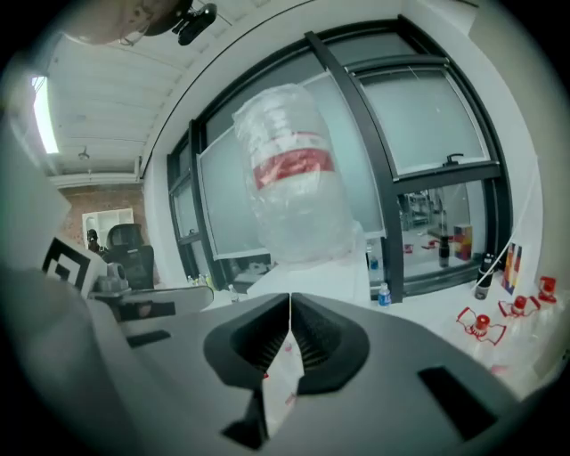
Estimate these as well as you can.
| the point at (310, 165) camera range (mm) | 259 |
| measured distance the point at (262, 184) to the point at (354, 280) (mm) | 283 |
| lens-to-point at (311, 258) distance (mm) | 308 |
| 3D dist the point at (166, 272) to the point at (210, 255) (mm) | 931 |
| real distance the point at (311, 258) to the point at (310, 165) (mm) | 206 |
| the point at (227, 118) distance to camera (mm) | 1156 |
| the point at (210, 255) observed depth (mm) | 1351 |
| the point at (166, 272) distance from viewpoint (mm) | 1471 |
